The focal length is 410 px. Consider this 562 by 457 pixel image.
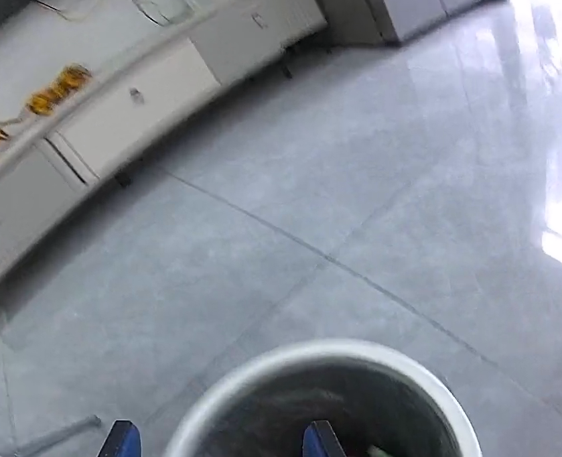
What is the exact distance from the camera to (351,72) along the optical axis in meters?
1.474

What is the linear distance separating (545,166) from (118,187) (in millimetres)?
1412

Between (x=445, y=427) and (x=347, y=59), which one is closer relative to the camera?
(x=445, y=427)

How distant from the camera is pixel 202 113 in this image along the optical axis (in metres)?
1.661

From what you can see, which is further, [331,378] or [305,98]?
[305,98]

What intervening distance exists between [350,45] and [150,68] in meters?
0.851

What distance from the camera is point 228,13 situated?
1.400 m

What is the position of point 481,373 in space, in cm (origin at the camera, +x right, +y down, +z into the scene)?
(29.1, 18.4, 50.8)

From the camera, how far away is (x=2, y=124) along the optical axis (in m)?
1.219

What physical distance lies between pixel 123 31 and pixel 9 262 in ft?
3.272

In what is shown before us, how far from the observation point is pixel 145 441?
61.6 cm

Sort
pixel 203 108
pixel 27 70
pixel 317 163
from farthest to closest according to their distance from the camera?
pixel 203 108
pixel 27 70
pixel 317 163

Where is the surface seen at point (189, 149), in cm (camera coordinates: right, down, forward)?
(-32.6, -30.3, 149.5)

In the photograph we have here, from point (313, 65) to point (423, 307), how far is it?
1329 mm

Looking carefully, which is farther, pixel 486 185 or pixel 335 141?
pixel 335 141

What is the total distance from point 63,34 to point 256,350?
55.28 inches

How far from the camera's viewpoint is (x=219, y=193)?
115.3 centimetres

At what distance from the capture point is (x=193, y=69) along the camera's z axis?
1.399 metres

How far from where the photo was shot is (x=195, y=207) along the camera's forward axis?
114.3 centimetres

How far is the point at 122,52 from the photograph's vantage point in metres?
1.478

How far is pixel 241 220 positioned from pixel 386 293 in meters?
0.445

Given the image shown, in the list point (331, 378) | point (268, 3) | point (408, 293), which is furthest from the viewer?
point (268, 3)

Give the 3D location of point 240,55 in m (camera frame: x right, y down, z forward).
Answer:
(-0.131, -0.671, 1.480)
